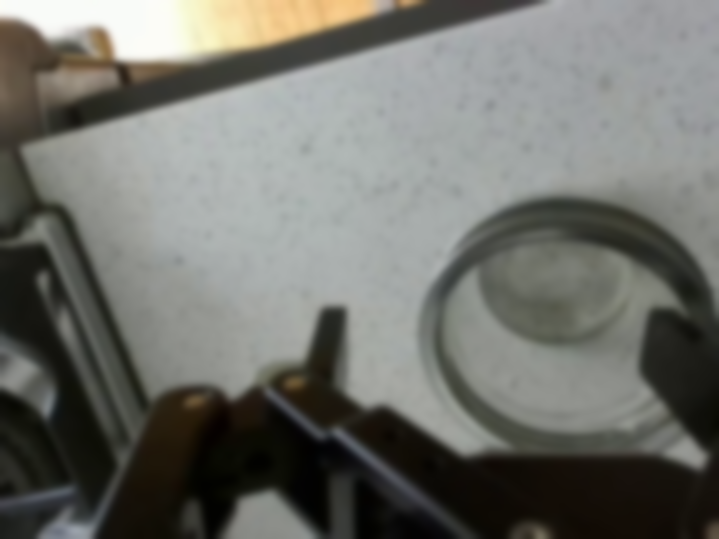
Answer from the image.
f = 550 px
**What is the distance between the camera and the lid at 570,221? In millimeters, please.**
202

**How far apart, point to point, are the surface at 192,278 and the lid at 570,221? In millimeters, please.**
178

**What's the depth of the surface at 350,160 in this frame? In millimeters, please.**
232

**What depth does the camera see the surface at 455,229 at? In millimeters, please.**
230

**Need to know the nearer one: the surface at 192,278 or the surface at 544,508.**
surface at 544,508

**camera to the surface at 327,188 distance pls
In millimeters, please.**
239

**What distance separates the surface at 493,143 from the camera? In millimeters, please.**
214

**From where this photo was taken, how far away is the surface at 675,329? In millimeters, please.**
137

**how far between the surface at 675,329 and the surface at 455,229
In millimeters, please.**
106

